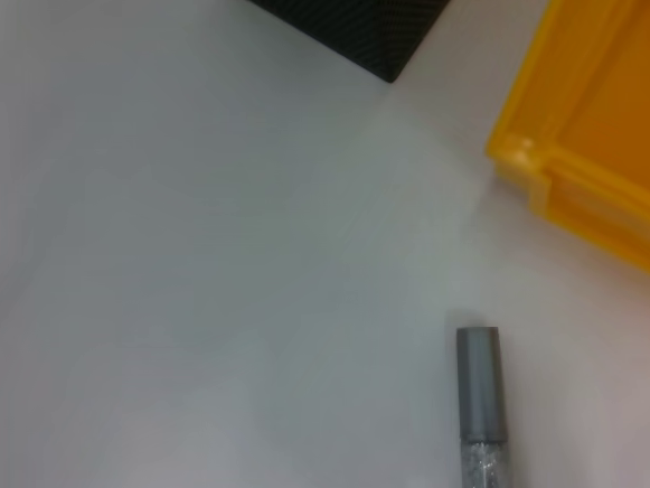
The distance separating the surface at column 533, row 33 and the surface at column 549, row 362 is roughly 4.2 inches.
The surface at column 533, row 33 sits 8.8 inches from the camera.
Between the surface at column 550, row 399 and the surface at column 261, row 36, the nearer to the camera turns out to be the surface at column 550, row 399.
